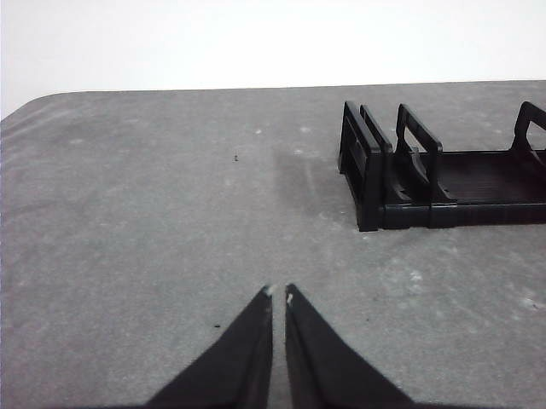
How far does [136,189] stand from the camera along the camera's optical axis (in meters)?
0.41

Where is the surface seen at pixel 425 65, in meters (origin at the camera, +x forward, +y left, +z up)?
(0.707, -0.264, 0.254)

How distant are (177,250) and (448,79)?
2.057 ft

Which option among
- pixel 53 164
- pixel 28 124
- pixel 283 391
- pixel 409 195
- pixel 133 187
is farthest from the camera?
pixel 28 124

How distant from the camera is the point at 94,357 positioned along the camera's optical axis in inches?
9.43

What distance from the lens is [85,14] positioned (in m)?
0.64

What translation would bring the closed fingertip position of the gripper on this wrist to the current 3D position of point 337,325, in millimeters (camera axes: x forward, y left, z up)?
(133, -37, -50)

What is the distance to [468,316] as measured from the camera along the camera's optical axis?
10.31 inches

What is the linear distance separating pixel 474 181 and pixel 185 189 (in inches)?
11.82

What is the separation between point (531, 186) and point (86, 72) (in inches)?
27.25

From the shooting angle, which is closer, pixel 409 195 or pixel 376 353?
pixel 376 353

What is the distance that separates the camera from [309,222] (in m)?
0.35

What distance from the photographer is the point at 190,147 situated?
1.620 feet

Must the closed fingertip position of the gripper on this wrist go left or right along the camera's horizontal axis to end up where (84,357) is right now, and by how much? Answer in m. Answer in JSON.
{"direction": "left", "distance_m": 0.121}

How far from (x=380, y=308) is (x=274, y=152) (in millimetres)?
261

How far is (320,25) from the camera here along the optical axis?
663 millimetres

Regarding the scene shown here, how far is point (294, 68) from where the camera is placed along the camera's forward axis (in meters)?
0.70

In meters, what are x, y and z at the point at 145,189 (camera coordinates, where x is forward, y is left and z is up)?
(0.408, 0.141, 0.016)

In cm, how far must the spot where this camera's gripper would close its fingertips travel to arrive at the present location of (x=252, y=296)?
16.2

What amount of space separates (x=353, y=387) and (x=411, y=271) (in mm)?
246

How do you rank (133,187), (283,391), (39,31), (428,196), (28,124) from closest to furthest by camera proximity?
(283,391) → (428,196) → (133,187) → (28,124) → (39,31)

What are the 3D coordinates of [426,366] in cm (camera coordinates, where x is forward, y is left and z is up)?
(23.1, -8.7, -9.6)

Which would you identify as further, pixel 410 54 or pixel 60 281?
pixel 410 54

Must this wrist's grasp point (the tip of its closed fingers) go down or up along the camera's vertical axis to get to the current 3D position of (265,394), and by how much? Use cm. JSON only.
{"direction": "down", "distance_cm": 2.3}

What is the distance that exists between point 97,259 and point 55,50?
516 millimetres

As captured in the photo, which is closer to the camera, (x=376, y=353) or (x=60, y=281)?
(x=376, y=353)

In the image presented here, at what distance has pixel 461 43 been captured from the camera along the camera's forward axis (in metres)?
0.69
